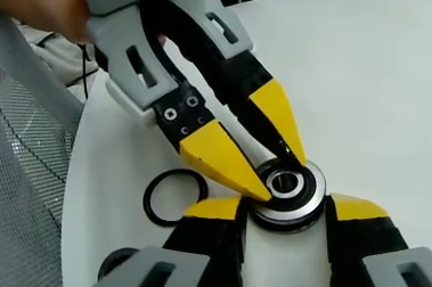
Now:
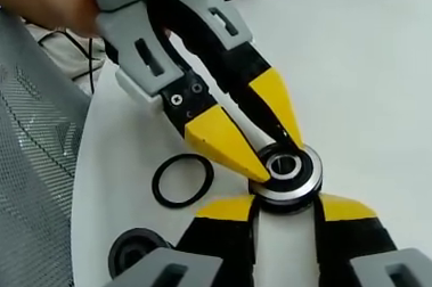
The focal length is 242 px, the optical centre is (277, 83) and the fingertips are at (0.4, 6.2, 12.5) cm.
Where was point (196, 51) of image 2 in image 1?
[193, 59]
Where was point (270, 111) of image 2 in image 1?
[271, 125]
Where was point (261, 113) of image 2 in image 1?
[262, 127]
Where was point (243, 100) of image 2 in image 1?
[242, 113]
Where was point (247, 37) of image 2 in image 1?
[248, 45]
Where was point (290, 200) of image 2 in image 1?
[292, 220]
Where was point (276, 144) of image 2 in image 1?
[277, 159]
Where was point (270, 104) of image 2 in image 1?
[271, 117]
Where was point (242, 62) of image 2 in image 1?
[242, 72]
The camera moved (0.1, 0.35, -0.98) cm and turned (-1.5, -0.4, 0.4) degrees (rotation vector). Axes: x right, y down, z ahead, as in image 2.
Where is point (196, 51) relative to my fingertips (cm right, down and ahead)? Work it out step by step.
Match in image 1: (193, 59)
Lens distortion: small
Without the rotation = (193, 59) rotated by (1.5, 0.4, -0.4) degrees = (194, 53)
Parallax in x = 194 - 196 = -2 px, too small to triangulate
Depth ~ 14.8 cm
Right of the camera ~ -5.2 cm
Down from the camera ~ -2.0 cm
From the fingertips = (right, down, depth) - fingertips = (-5.2, -2.0, 14.8) - (0.4, 6.2, 12.5) = (-5.6, -8.2, 2.3) cm
Between the fingers? no
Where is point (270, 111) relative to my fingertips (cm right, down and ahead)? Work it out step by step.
Match in image 1: (271, 125)
Lens distortion: small
Without the rotation = (271, 125) rotated by (1.5, 0.4, -0.4) degrees = (273, 119)
Parallax in y = 119 - 111 = 8 px, too small to triangulate
Depth ~ 13.2 cm
Right of the camera = (x - centre x) * depth / focal length = (270 - 277) * 13.2 / 242 = -0.4 cm
Down from the camera = (y - centre y) * depth / focal length = (111 - 83) * 13.2 / 242 = 1.5 cm
From the fingertips = (right, down, depth) - fingertips = (-0.4, 1.5, 13.2) - (0.4, 6.2, 12.5) = (-0.8, -4.7, 0.7) cm
Between the fingers? no
